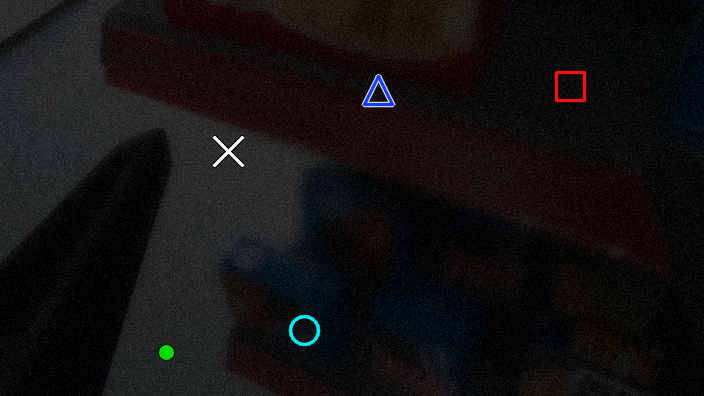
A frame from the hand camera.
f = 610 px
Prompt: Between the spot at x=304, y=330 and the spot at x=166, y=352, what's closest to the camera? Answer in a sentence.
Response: The nearer to the camera, of the spot at x=304, y=330 and the spot at x=166, y=352, is the spot at x=304, y=330.

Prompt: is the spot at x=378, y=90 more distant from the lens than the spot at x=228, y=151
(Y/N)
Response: N

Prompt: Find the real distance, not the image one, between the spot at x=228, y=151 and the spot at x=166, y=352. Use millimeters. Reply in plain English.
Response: Straight-line distance, the spot at x=228, y=151 to the spot at x=166, y=352: 539 millimeters.

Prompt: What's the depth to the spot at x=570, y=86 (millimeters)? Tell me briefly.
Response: The depth of the spot at x=570, y=86 is 336 millimeters.

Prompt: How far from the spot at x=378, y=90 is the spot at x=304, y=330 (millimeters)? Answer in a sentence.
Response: The straight-line distance between the spot at x=304, y=330 and the spot at x=378, y=90 is 385 millimeters.

